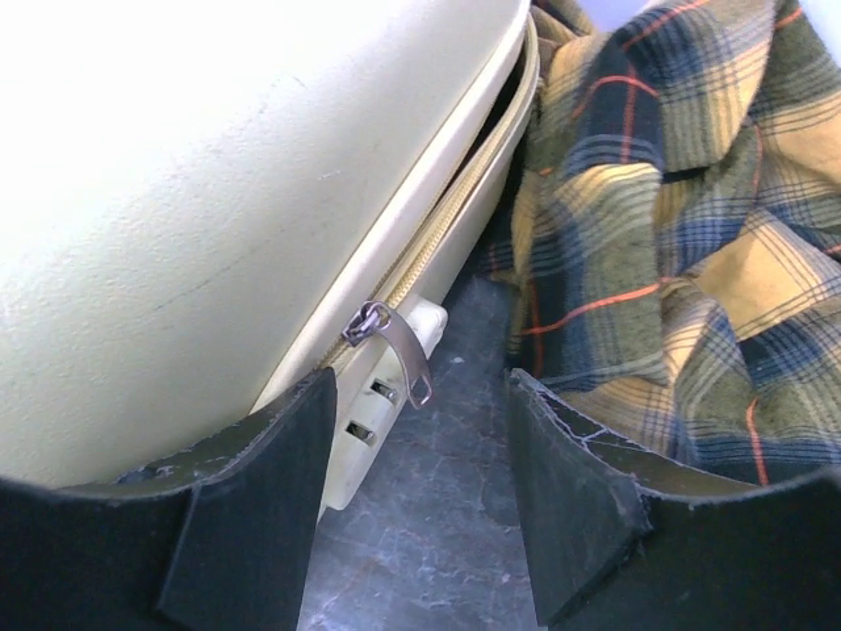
<question>Is the yellow-and-black plaid cloth near x=670, y=255 inside 4 in of the manipulator's finger tips? (yes/no)</question>
<answer>No</answer>
